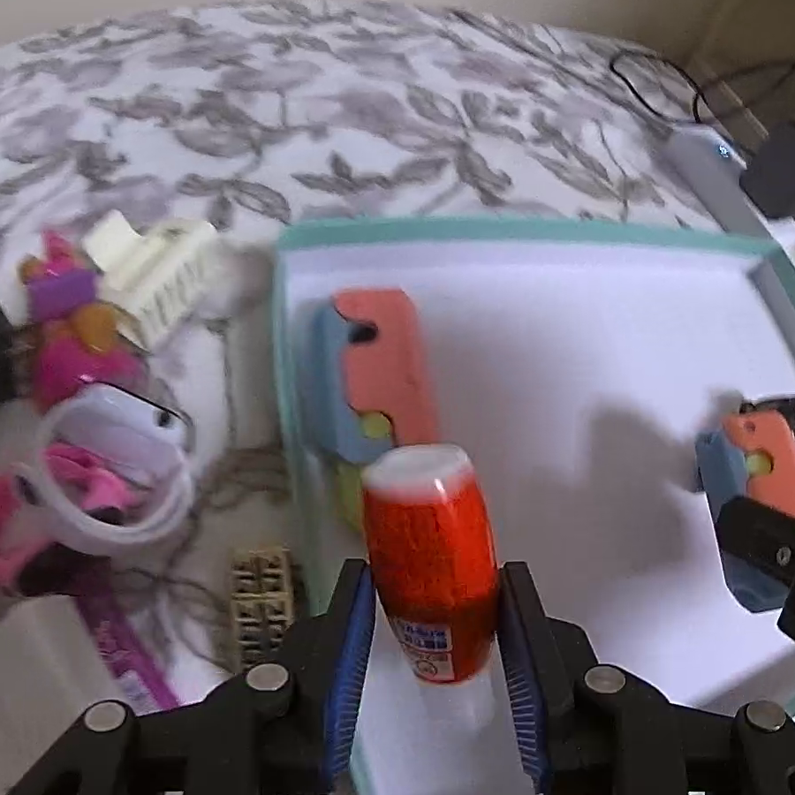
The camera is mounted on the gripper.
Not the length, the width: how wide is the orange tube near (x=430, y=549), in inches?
about 1.0 in
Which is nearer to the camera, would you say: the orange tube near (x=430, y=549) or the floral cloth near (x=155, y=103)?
the orange tube
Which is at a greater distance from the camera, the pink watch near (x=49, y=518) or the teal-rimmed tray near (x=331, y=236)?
the teal-rimmed tray
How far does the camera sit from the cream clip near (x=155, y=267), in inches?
about 7.1 in
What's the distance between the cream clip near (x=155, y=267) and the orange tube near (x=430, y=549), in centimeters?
about 15.3 cm
